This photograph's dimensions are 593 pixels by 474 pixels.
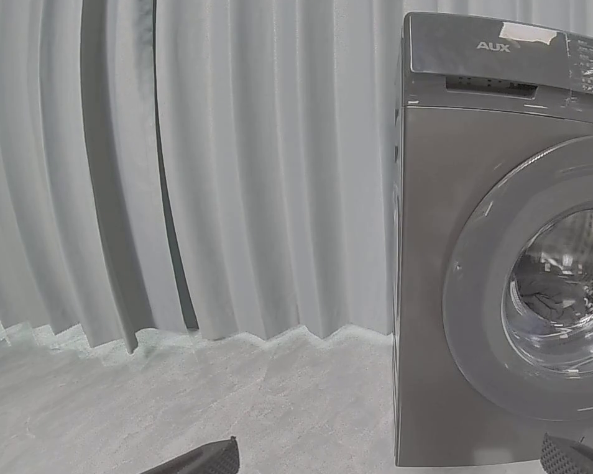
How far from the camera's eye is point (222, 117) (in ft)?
3.181

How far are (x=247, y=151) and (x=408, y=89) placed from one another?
679mm

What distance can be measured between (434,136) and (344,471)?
2.270 ft

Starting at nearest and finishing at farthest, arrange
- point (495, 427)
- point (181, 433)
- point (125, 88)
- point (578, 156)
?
point (578, 156) → point (495, 427) → point (181, 433) → point (125, 88)

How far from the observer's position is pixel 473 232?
0.373 meters

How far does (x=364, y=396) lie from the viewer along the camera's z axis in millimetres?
826

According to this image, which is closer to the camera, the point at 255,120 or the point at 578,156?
the point at 578,156

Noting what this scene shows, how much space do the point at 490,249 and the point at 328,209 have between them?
2.174 feet

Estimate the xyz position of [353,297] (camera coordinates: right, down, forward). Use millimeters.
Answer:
(192, 207, 1093)

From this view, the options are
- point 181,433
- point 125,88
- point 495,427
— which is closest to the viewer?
point 495,427

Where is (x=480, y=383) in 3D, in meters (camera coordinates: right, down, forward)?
(0.287, 0.235, 0.425)

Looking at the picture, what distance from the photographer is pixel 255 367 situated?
1022 millimetres

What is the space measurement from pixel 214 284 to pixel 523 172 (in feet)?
3.340

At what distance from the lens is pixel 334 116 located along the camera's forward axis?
36.95 inches

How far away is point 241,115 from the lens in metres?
0.954

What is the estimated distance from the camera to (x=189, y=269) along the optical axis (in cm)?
111.1

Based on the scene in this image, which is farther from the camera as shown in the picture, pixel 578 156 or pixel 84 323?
pixel 84 323

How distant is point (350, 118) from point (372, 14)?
29.9cm

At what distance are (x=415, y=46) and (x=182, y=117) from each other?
0.816 m

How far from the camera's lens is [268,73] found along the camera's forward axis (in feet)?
3.086

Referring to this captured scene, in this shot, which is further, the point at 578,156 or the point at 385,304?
the point at 385,304

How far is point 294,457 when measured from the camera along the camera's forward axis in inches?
26.02

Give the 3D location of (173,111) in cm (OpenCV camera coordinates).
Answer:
(-38.1, -38.0, 97.3)
